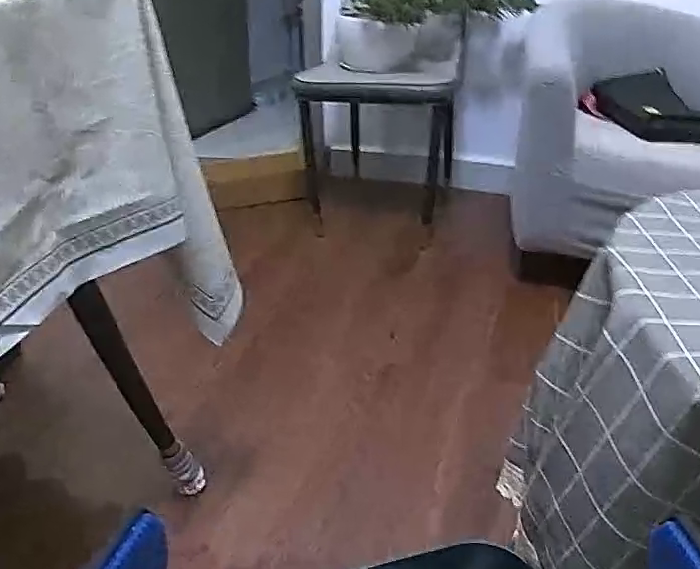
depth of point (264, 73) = 3.2 meters
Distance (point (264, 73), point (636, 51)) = 2.1 meters
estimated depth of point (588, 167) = 1.2 meters
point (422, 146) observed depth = 2.0 meters
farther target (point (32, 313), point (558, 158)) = point (558, 158)
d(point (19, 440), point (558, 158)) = 1.2 meters
